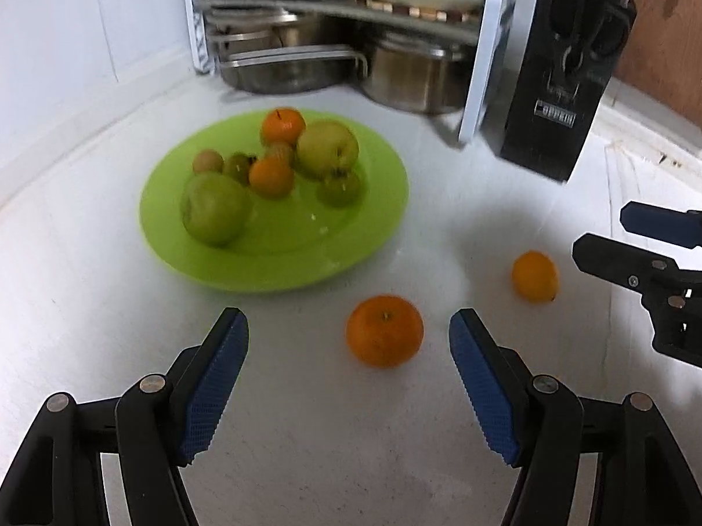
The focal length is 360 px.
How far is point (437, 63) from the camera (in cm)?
35.1
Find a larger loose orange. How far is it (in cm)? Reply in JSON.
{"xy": [384, 331], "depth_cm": 17.6}
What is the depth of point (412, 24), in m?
0.286
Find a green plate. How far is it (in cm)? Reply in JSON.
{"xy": [365, 227], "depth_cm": 25.1}
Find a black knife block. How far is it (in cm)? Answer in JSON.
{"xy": [564, 76], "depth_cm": 26.5}
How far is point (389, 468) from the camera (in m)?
0.152
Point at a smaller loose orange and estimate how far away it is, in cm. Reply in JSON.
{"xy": [535, 276], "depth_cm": 21.3}
